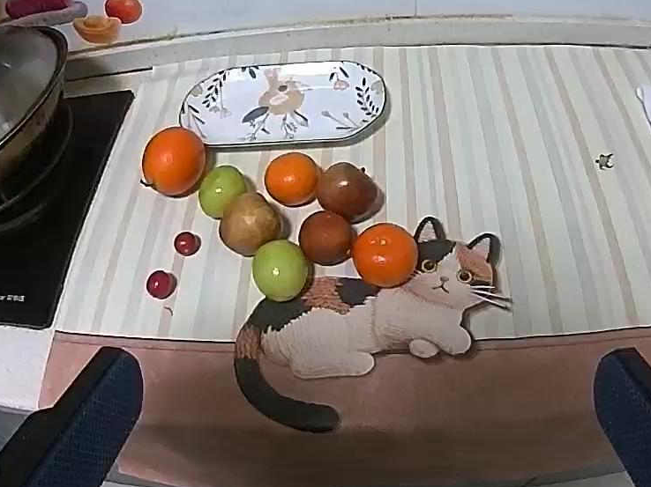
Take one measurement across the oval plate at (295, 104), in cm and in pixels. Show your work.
Physical size ≈ 28.2 cm
Opposite edges: (181, 109), (385, 99)
Apparent size = sqrt((385 - 181)^2 + (109 - 99)^2) = 204 px
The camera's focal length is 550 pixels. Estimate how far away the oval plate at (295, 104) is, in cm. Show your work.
Distance from the camera = focal length * physical size / apparent size = 550 * 28.2 / 204 = 76.0 cm
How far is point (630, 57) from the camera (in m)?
0.79
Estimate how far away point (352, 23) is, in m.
0.79
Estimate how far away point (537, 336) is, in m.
0.51
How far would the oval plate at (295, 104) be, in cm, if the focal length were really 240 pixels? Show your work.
Distance from the camera = focal length * physical size / apparent size = 240 * 28.2 / 204 = 33.2 cm
